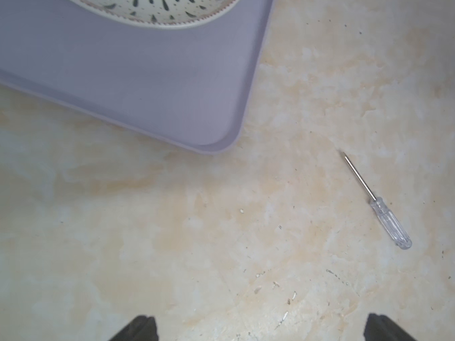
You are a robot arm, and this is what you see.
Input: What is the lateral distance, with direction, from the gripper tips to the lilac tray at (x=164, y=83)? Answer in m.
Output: 0.078 meters to the left.
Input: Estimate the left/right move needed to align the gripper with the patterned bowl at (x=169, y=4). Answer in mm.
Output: 73 millimeters to the left.
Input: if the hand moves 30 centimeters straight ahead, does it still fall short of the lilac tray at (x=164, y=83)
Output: No.
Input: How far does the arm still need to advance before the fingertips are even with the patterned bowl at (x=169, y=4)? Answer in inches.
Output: 7.2 inches.
